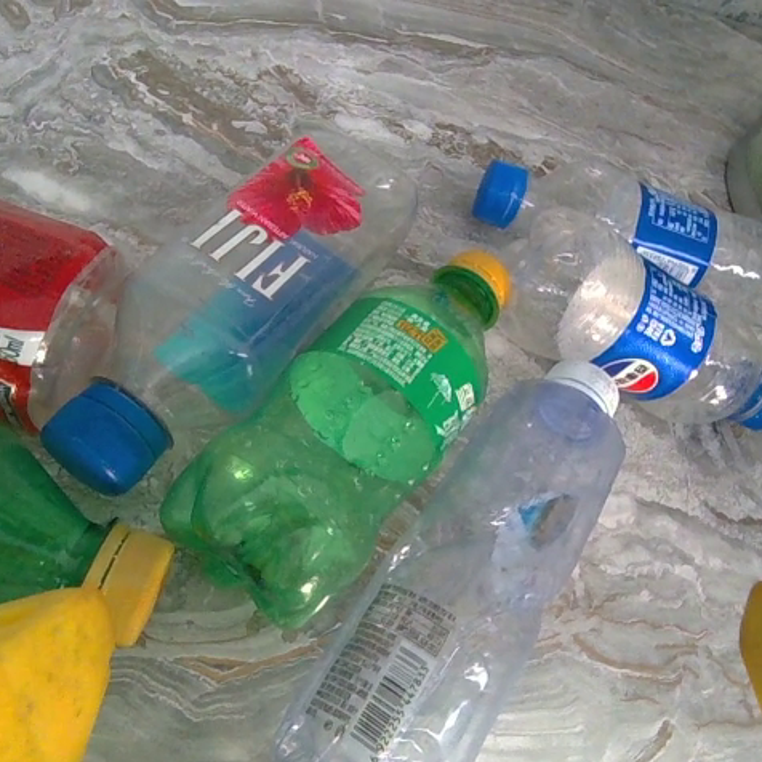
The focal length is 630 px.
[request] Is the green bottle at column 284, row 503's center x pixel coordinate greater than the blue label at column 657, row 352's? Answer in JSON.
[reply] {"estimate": "no"}
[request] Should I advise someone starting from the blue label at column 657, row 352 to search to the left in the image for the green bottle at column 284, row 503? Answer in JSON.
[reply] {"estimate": "yes"}
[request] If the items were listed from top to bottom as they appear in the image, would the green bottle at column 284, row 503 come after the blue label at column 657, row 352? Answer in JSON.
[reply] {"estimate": "yes"}
